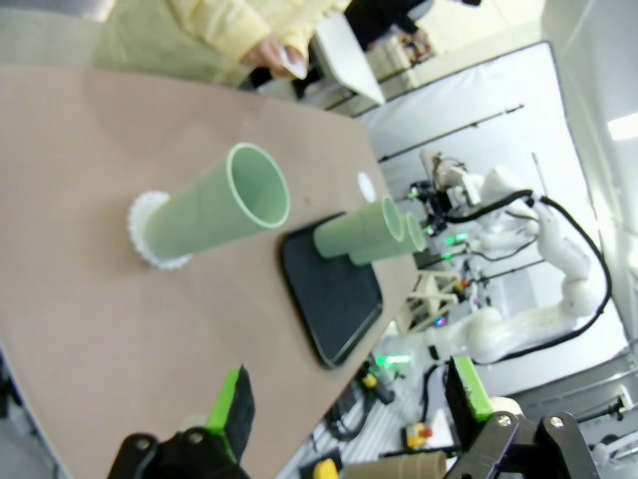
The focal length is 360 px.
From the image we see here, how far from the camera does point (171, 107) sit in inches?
19.04

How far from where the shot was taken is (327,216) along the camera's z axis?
30.70 inches

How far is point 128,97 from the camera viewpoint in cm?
41.6

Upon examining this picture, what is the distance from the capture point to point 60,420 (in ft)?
0.793

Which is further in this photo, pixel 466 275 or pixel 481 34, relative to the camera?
pixel 481 34

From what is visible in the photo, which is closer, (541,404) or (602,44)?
(602,44)

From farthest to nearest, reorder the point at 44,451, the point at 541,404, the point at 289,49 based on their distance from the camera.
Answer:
the point at 541,404, the point at 289,49, the point at 44,451

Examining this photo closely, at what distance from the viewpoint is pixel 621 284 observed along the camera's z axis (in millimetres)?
3133

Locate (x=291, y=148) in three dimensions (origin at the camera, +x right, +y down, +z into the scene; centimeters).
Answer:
(-5.8, -20.5, 74.9)

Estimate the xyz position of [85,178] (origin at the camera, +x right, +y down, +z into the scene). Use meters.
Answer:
(-0.259, -0.074, 0.340)

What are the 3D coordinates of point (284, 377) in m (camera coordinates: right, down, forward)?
(-0.052, 0.200, 0.523)

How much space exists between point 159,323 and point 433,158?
7.698 ft

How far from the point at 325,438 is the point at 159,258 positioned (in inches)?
24.38

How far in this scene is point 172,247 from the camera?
1.252 ft

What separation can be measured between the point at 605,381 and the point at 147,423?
149.94 inches

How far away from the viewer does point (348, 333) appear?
0.718 m

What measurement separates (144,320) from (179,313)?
5.2cm

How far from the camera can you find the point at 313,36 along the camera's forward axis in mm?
1197

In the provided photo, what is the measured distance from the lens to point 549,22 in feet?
9.113

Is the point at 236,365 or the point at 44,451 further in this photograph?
the point at 236,365

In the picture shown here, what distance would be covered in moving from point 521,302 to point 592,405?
1500mm

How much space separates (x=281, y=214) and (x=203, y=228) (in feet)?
0.260

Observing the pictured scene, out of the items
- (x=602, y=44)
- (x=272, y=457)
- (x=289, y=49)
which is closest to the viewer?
(x=272, y=457)
